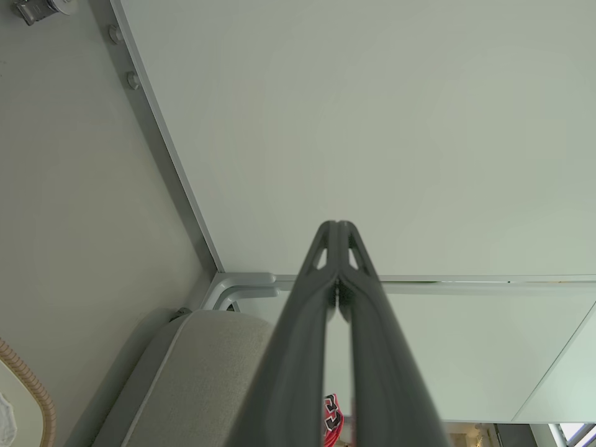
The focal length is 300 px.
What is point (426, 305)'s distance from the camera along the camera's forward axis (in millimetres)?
869

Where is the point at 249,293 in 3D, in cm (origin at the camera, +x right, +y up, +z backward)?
(-15.2, -22.3, -97.9)

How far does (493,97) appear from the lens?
572 millimetres

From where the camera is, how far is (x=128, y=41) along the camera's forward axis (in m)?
0.660

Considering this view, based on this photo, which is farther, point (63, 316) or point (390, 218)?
point (390, 218)

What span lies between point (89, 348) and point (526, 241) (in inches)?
39.94

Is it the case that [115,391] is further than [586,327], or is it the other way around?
[586,327]

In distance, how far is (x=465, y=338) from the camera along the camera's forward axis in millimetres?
907

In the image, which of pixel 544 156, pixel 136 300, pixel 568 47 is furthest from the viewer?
pixel 136 300

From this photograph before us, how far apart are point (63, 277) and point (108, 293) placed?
0.362 feet

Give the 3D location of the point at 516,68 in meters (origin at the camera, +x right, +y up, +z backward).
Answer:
(0.419, 0.300, -0.536)

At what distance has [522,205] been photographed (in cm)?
66.7

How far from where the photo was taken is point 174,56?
66.0 cm

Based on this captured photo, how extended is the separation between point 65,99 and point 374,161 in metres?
0.631

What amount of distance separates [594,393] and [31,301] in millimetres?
1661

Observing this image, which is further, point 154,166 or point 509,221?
point 154,166

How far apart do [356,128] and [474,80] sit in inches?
9.87

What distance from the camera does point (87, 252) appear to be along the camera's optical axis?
2.030 feet

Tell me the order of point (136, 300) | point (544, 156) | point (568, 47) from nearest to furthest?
1. point (568, 47)
2. point (544, 156)
3. point (136, 300)

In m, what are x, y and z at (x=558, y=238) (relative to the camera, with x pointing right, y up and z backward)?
(0.661, -0.035, -0.688)

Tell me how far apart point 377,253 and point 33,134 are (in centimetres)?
76.0

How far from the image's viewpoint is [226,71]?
65.7 centimetres

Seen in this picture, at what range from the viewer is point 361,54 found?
1.944 feet
